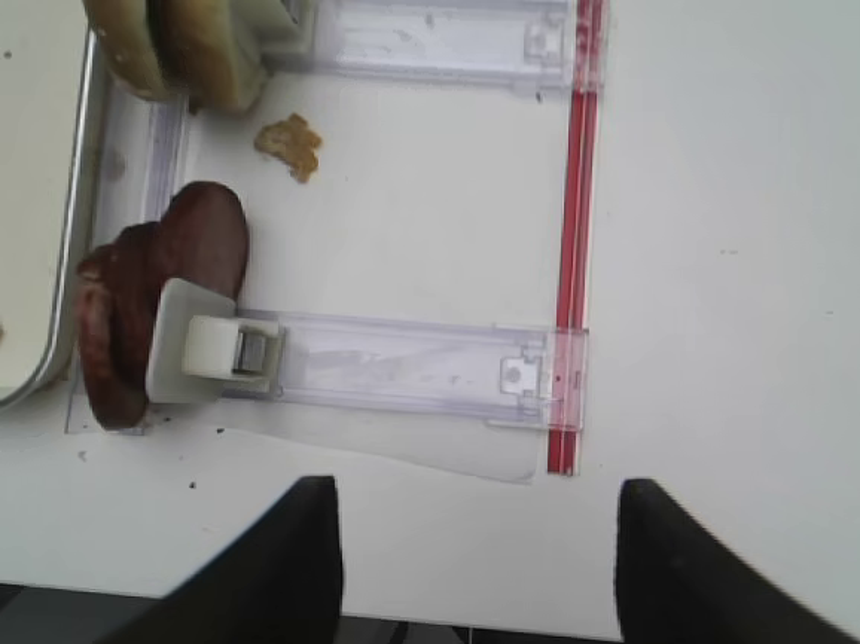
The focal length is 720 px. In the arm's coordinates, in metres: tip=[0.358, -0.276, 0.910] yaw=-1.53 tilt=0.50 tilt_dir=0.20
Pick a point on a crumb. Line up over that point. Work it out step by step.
Crumb: pixel (289, 140)
Spot straight below the gripper: (509, 470)
Offset right in the picture: about -0.087 m
Offset up in the picture: about 0.127 m
Picture right, in the arm's axes = (cos(yaw), sin(yaw)) = (cos(-1.53), sin(-1.53)) = (0.041, -0.999)
Picture up, in the arm's axes = (-sin(yaw), cos(yaw)) = (0.999, 0.041)
Move = offset right * picture right + offset up * picture up = -0.087 * (0.041, -0.999) + 0.127 * (0.999, 0.041) = (0.123, 0.092) m
New position = tip + move = (0.358, -0.276) + (0.123, 0.092) = (0.481, -0.184) m
Length of the move = sqrt(0.123^2 + 0.092^2) = 0.154 m
Lined up before the move (within 0.02 m)? 0.154 >= 0.02, so no
